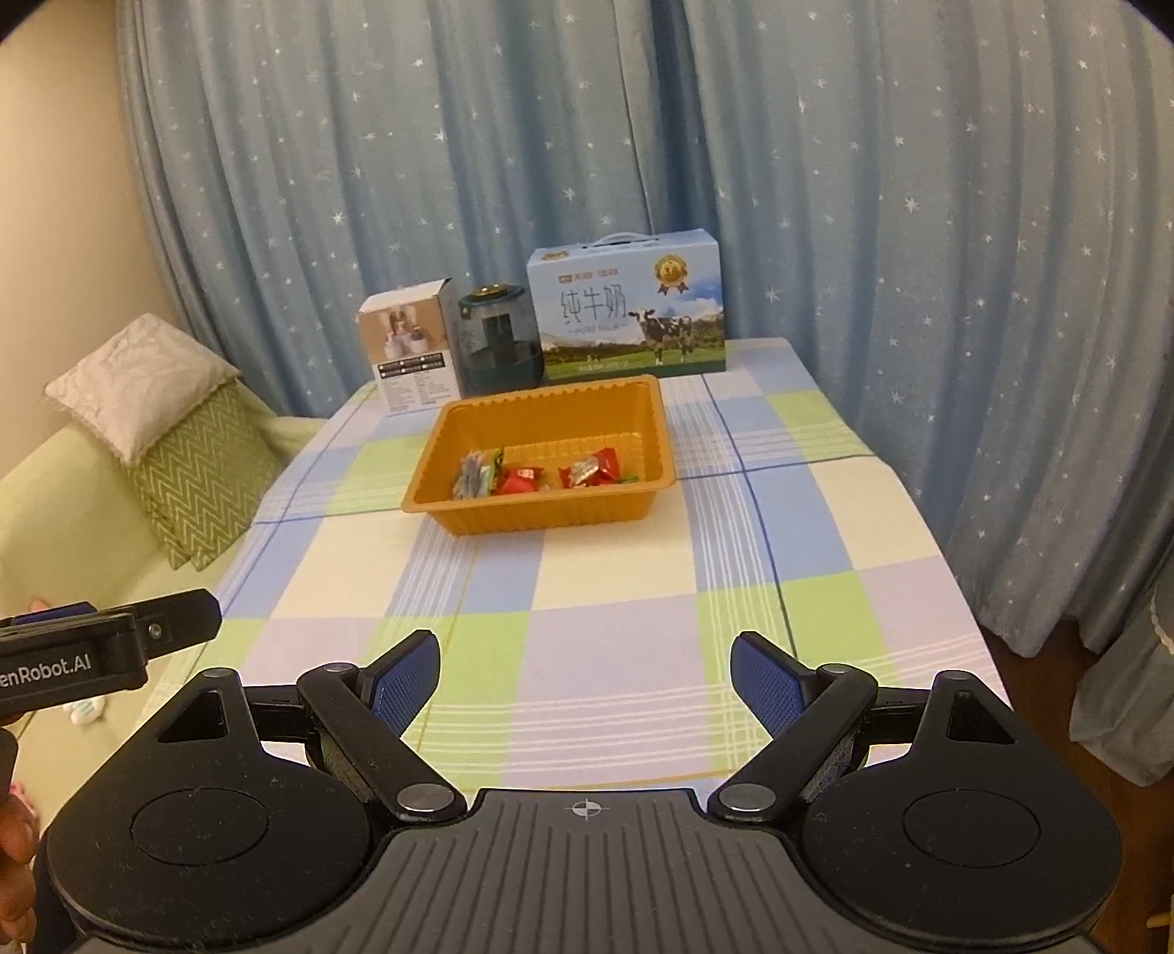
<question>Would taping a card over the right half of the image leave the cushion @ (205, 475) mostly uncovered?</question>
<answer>yes</answer>
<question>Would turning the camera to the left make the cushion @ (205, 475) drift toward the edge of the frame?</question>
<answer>no</answer>
